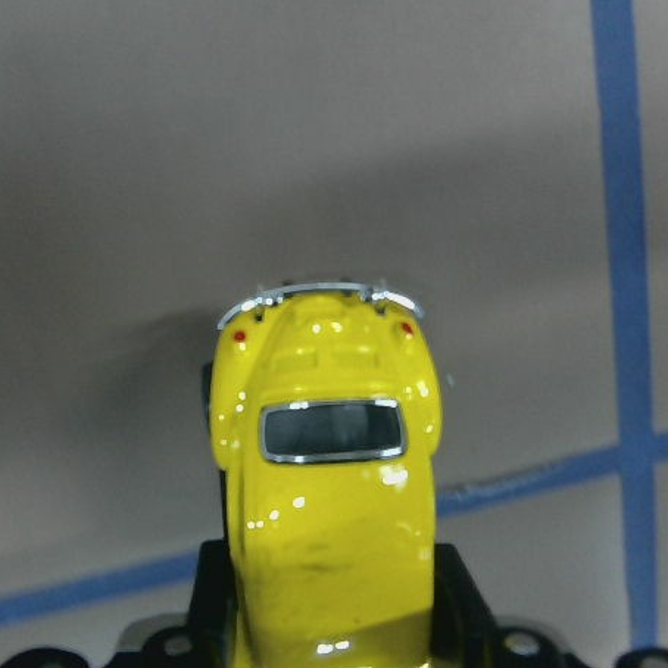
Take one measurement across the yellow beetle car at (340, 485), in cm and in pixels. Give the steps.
Physical size ~ 4.0 cm
Endpoints: (225, 485), (433, 485)
Size in pixels = 433 - 225 = 208 px
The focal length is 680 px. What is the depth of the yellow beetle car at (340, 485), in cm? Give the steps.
Depth = focal length * physical size / size in pixels = 680 * 4.0 / 208 = 13.1 cm
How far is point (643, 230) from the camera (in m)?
0.177
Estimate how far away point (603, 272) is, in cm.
18.1
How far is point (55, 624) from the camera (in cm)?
21.8
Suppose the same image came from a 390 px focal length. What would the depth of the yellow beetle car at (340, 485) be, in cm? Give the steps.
Depth = focal length * physical size / size in pixels = 390 * 4.0 / 208 = 7.5 cm
